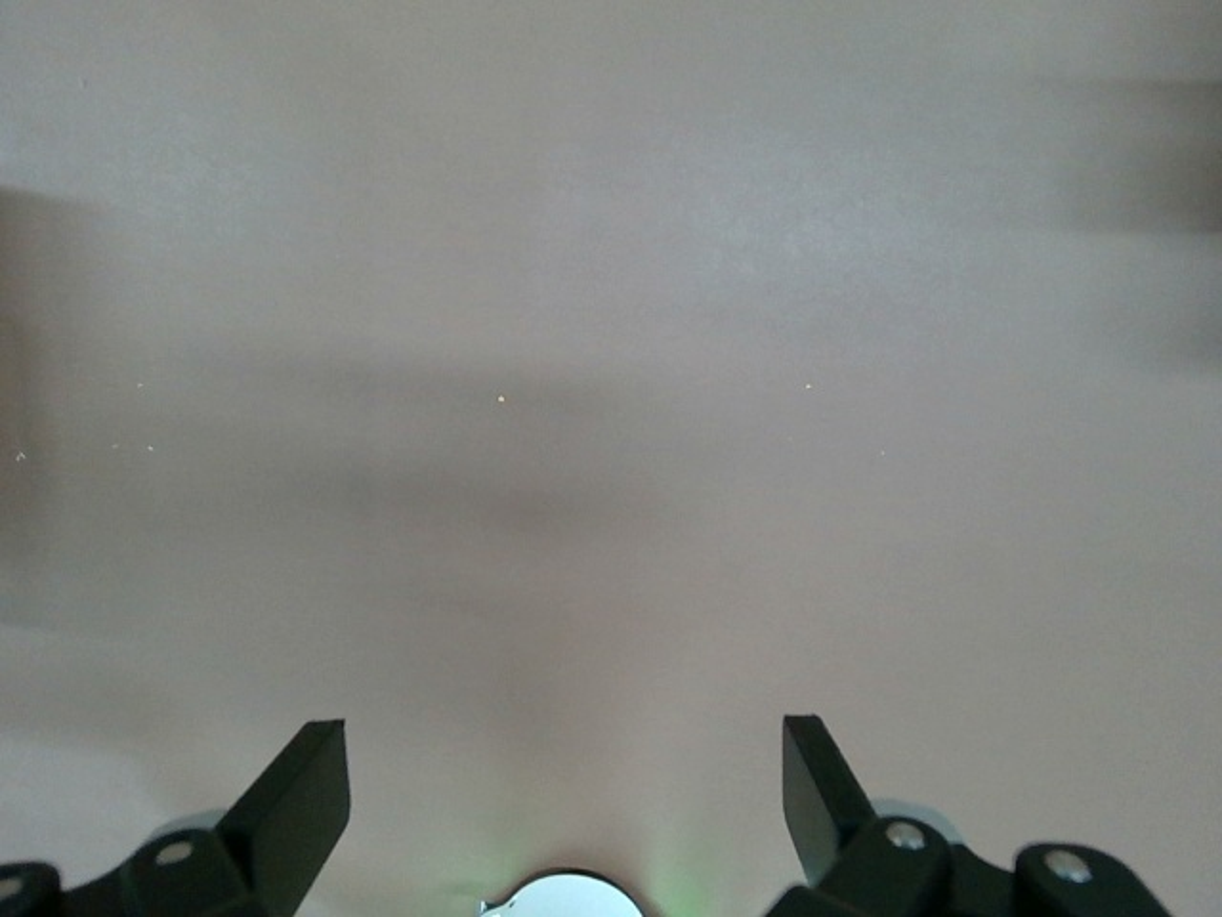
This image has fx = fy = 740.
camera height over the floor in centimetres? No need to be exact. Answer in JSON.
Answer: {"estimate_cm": 59}
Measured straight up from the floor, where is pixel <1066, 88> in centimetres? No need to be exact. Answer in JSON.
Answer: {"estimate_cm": 0}
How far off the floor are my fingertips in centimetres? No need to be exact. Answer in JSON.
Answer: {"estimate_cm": 45}
